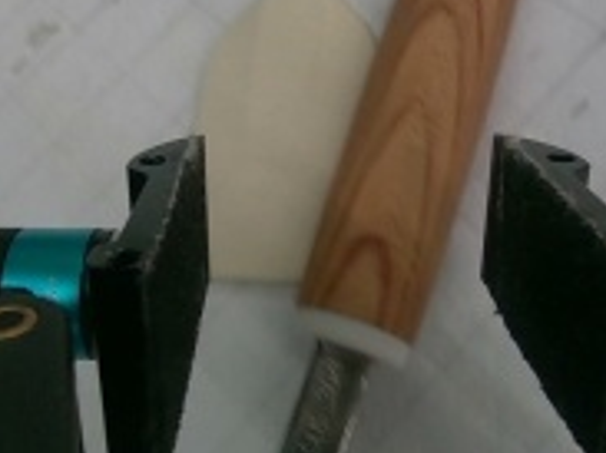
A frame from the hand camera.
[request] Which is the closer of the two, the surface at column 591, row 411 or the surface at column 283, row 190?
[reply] the surface at column 591, row 411
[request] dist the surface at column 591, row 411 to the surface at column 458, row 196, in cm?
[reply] 6.1 centimetres
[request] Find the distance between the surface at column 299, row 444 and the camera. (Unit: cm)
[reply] 13.3 centimetres
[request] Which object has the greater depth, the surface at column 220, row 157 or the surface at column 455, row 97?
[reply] the surface at column 220, row 157
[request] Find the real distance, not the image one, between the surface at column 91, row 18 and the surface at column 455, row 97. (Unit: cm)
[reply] 9.5 centimetres
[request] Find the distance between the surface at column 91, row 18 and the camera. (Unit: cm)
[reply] 17.4 centimetres
